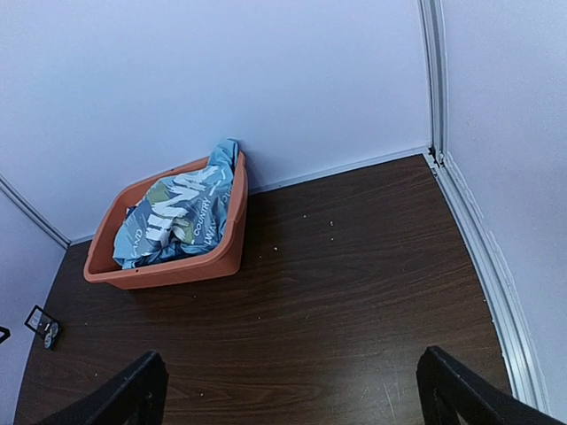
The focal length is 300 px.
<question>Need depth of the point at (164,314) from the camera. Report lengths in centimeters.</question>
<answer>53.1 cm.</answer>
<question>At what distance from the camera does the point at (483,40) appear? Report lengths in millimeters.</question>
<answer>288 mm.</answer>
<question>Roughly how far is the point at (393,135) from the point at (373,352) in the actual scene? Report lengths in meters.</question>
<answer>0.431 m.</answer>
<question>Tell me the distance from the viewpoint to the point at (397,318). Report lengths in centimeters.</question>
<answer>39.4 cm.</answer>
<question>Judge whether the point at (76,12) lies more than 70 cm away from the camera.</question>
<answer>No.</answer>
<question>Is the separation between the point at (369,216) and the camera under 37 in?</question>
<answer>Yes.</answer>
